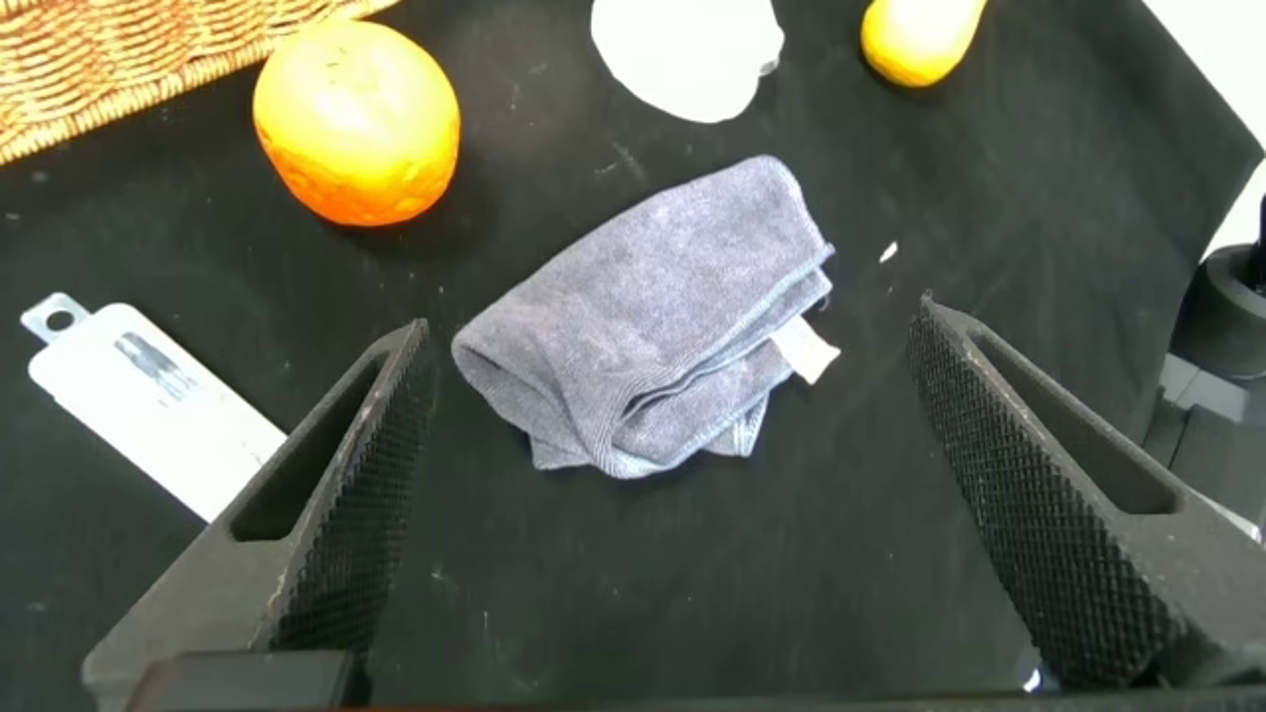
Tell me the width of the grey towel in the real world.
0.120 m.
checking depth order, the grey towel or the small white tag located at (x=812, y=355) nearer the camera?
The grey towel.
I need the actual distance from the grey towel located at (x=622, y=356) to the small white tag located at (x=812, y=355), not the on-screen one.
0.102 m.
